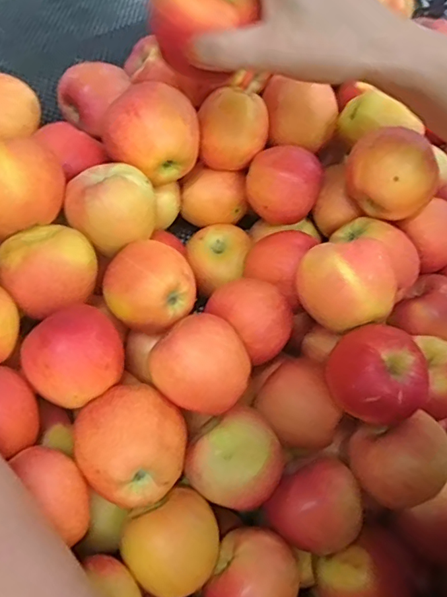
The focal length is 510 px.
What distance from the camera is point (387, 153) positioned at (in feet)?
1.312

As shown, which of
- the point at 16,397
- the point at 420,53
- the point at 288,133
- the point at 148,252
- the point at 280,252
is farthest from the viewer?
the point at 288,133

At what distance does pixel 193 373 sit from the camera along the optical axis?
0.334 m

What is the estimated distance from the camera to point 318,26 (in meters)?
0.290

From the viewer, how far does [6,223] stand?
0.363m

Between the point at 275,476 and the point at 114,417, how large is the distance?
4.56 inches

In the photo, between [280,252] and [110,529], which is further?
[280,252]

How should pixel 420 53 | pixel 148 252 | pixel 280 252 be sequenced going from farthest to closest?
pixel 280 252
pixel 148 252
pixel 420 53

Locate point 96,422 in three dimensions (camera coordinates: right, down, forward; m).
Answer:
(-0.083, 0.081, 0.330)

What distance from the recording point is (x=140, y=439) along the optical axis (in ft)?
1.065

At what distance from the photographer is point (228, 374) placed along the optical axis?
0.341 metres

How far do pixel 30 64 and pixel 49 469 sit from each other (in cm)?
41.2

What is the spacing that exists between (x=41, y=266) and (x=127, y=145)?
12.4 cm

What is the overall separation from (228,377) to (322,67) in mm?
199

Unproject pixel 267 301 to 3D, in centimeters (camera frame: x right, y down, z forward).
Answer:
(3.3, 0.2, 38.6)

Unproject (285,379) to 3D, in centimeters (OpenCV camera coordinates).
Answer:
(4.7, 6.2, 39.1)

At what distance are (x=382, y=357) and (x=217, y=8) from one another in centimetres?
24.3

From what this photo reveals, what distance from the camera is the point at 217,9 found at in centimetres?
30.8

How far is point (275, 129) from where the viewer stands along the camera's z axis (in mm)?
474

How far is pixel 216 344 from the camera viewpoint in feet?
1.123

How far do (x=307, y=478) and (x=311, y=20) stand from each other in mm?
292

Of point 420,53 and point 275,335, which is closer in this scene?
point 420,53

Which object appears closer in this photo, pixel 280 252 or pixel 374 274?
pixel 374 274
